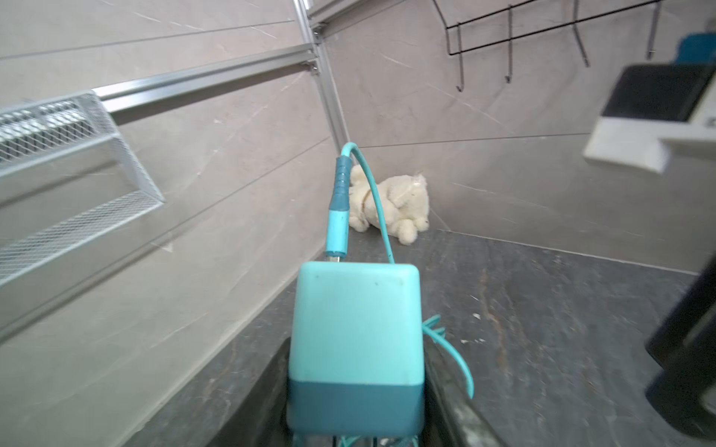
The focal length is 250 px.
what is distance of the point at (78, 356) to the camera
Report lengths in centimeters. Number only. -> 35.8
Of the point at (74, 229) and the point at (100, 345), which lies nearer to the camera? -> point at (74, 229)
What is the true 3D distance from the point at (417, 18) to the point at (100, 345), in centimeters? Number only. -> 72.1
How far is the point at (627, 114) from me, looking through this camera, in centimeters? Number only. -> 12.3
